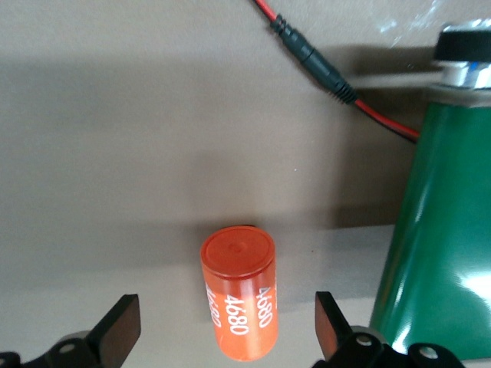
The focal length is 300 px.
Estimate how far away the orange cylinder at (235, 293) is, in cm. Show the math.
Physical span ≈ 4.3 cm
Opposite edges: (207, 294), (276, 292)
Span in the image = √((276 - 207)² + (294 - 292)²) = 69 px
Depth = focal length × physical span / span in the image = 300 × 4.3 / 69 = 18.7 cm
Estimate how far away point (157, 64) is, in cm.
15.1
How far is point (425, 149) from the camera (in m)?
0.123
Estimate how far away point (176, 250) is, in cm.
20.5
